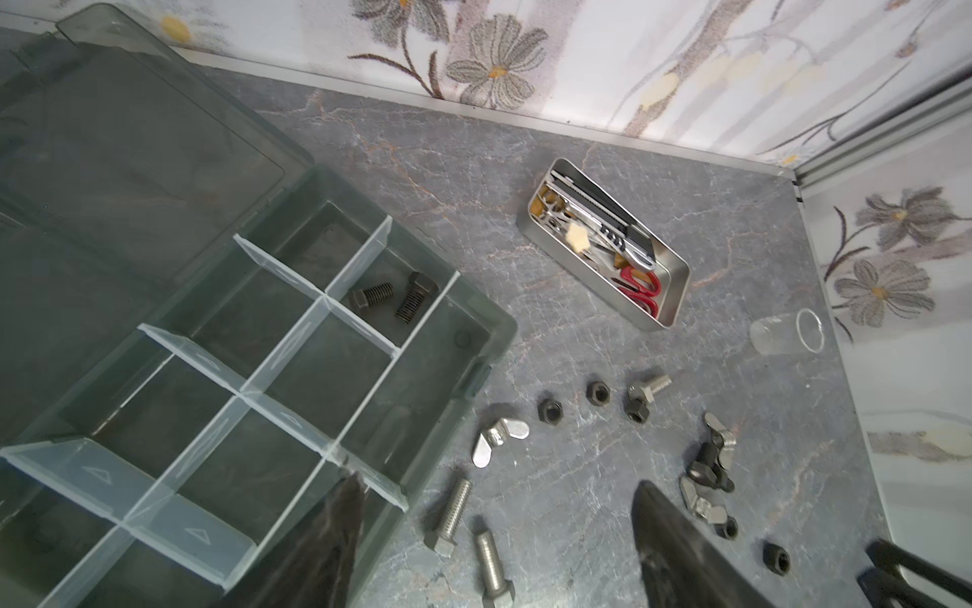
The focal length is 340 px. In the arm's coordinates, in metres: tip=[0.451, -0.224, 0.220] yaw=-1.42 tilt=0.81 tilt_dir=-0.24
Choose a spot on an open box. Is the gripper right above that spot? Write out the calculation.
Open box: pixel (437, 421)
Spot straight below the gripper: (402, 433)
Gap right in the image ≈ 0.028 m
Gap up in the image ≈ 0.008 m
Image right, in the arm's axes = (cos(yaw), sin(yaw)) = (cos(-1.42), sin(-1.42)) = (0.150, -0.989)
Image up, in the arm's axes = (-sin(yaw), cos(yaw)) = (0.989, 0.150)
Move = gap right · image right + gap up · image up = 0.028 · (0.150, -0.989) + 0.008 · (0.989, 0.150) = (0.012, -0.026) m
New position = tip + move = (0.451, -0.224) + (0.012, -0.026) = (0.463, -0.250) m
Length of the move = √(0.012² + (-0.026)²) = 0.029 m
Lined up (within 0.02 m)? 0.029 ≥ 0.02, so no
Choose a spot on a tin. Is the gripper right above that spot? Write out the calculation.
Tin: pixel (676, 294)
Spot straight below the gripper: (402, 433)
Gap right in the image ≈ 0.292 m
Gap up in the image ≈ 0.130 m
Image right, in the arm's axes = (cos(yaw), sin(yaw)) = (cos(-1.42), sin(-1.42)) = (0.150, -0.989)
Image up, in the arm's axes = (-sin(yaw), cos(yaw)) = (0.989, 0.150)
Move = gap right · image right + gap up · image up = 0.292 · (0.150, -0.989) + 0.130 · (0.989, 0.150) = (0.172, -0.269) m
New position = tip + move = (0.451, -0.224) + (0.172, -0.269) = (0.623, -0.493) m
Length of the move = √(0.172² + (-0.269)²) = 0.319 m
Lined up (within 0.02 m)? 0.319 ≥ 0.02, so no
